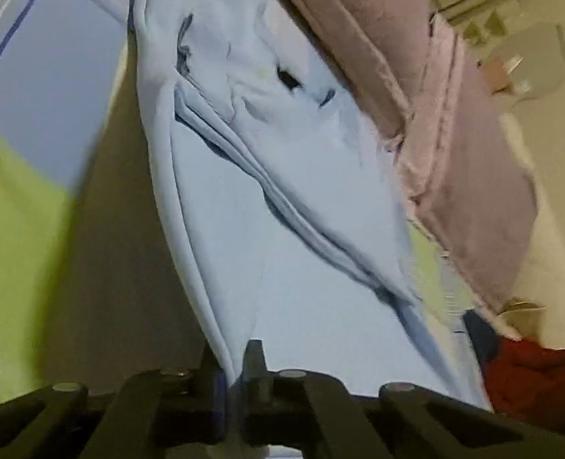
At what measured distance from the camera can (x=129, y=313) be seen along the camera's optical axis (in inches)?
8.55

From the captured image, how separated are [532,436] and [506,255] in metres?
1.300

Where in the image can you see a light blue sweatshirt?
(300,218)

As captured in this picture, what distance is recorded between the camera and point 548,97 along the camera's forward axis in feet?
6.025

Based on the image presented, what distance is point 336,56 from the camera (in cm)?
77.4

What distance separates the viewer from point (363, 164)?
2.338ft

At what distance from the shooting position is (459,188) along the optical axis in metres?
0.987

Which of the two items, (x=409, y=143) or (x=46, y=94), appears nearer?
(x=46, y=94)

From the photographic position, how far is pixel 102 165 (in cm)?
24.5

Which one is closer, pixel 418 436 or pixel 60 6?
pixel 418 436

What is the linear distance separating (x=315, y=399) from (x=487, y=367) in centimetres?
103.9

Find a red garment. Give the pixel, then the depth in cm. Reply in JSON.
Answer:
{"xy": [553, 391], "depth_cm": 93.3}

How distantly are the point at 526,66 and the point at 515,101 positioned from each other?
0.705 feet

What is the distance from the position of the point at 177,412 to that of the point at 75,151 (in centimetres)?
18.0

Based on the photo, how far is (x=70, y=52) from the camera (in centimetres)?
25.7

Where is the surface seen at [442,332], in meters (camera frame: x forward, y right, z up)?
(0.788, 0.271, -0.172)

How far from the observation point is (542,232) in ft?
4.738

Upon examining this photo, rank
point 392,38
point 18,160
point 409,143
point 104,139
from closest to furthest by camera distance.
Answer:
point 18,160 → point 104,139 → point 392,38 → point 409,143

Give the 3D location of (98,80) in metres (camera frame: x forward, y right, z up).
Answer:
(0.272, -0.109, 0.090)
